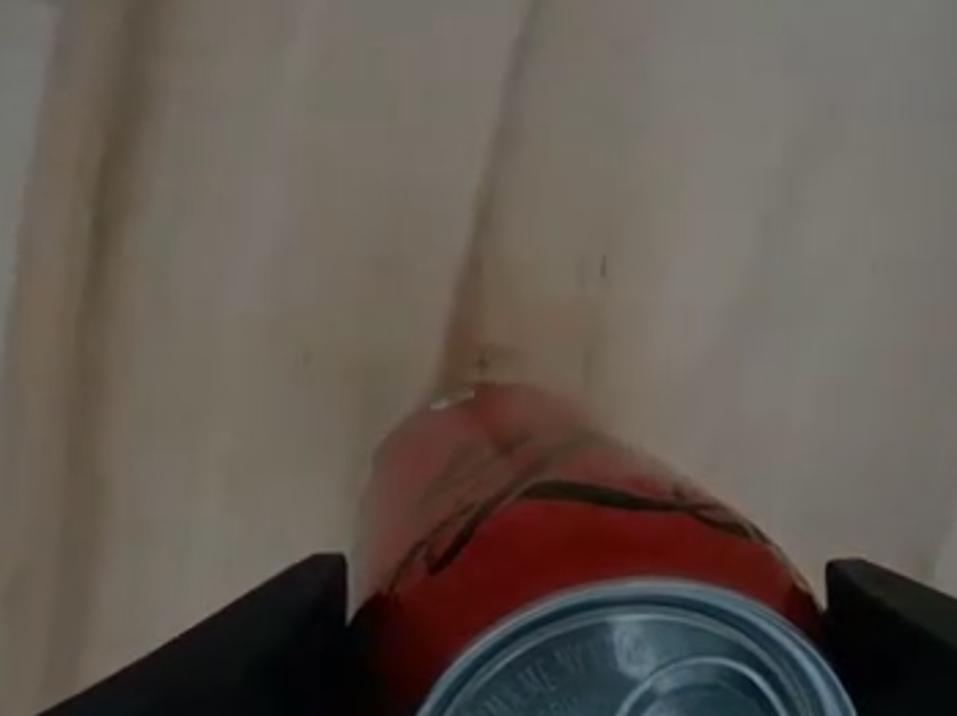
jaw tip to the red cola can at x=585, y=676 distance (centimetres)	2.5
